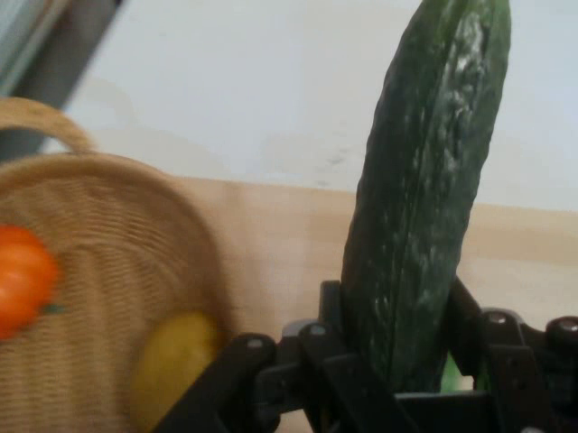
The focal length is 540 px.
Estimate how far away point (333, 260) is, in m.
0.43
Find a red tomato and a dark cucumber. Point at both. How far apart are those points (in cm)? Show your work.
Red tomato: at (29, 270), depth ≈ 36.7 cm
Dark cucumber: at (438, 104), depth ≈ 13.8 cm
Difference across the image ≈ 22.0 cm
Depth difference = 36.7 - 13.8 = 22.9 cm
Total distance = √(difference across the image² + depth difference²) = √(22.0² + 22.9²) = 31.8 cm
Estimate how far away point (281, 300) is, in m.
0.42
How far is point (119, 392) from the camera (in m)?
0.38
